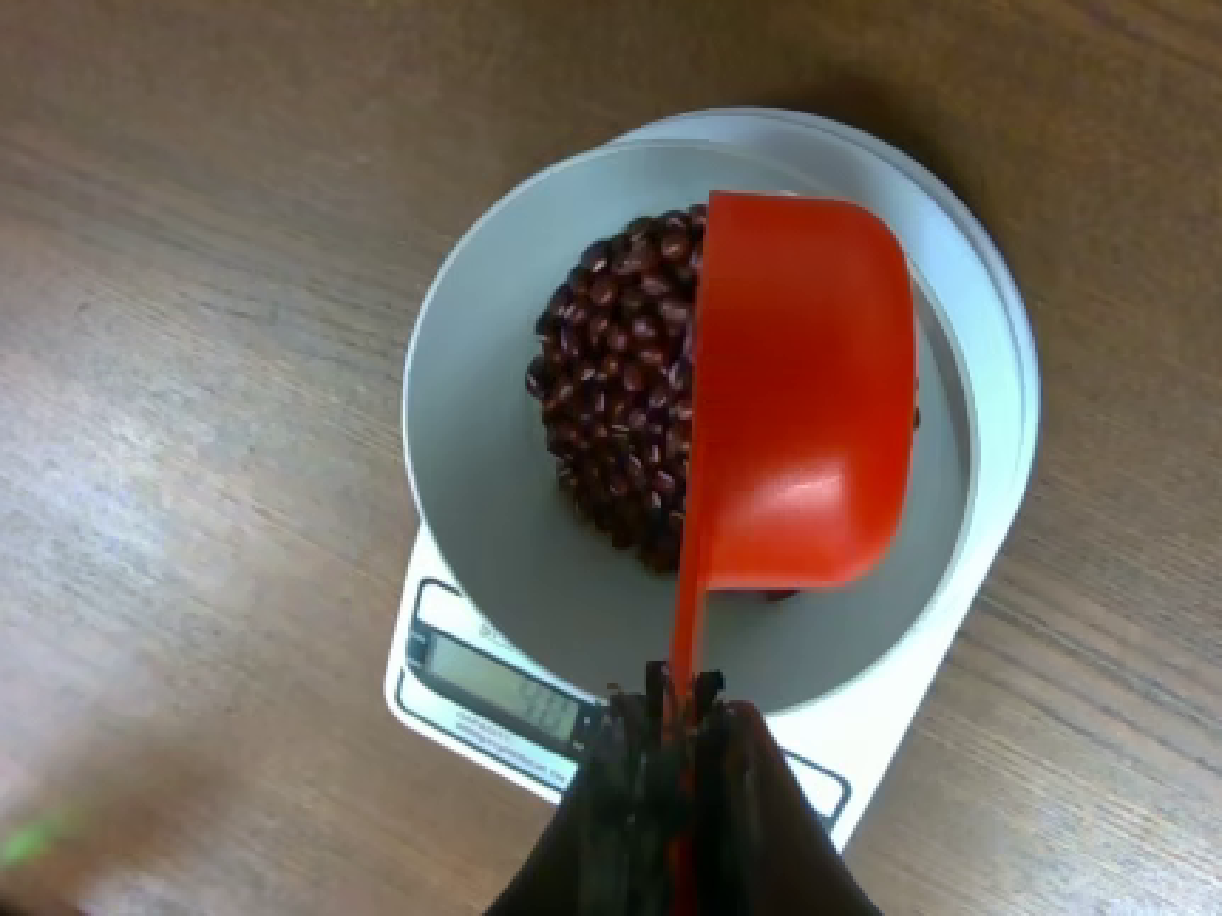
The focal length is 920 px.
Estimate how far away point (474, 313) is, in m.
0.203
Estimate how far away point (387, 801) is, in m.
0.332
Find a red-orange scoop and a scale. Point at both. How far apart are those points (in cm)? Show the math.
Red-orange scoop: pixel (806, 327), depth ≈ 11.2 cm
Scale: pixel (466, 690), depth ≈ 29.2 cm
Difference across the image ≈ 13.2 cm
Depth difference = 29.2 - 11.2 = 18.0 cm
Straight-line distance = sqrt(difference across the image^2 + depth difference^2) = sqrt(13.2^2 + 18.0^2) = 22.3 cm
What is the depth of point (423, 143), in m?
0.278
